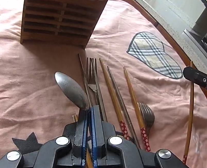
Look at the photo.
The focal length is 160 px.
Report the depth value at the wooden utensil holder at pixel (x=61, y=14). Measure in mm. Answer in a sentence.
The z-distance from the camera to the wooden utensil holder at pixel (x=61, y=14) is 252 millimeters.
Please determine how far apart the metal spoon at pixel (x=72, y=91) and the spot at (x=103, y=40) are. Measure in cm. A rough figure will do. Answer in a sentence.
The real-world distance between the metal spoon at pixel (x=72, y=91) and the spot at (x=103, y=40) is approximately 29 centimeters.
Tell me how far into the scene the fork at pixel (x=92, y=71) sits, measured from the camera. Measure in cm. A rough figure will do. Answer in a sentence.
The fork at pixel (x=92, y=71) sits 30 centimeters from the camera.
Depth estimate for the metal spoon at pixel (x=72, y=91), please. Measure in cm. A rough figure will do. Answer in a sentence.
From the viewpoint of this photo, the metal spoon at pixel (x=72, y=91) is 11 centimeters away.
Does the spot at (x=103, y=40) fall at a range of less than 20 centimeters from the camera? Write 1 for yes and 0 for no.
0
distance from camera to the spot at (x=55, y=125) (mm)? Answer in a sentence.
The range from the camera to the spot at (x=55, y=125) is 202 millimeters.
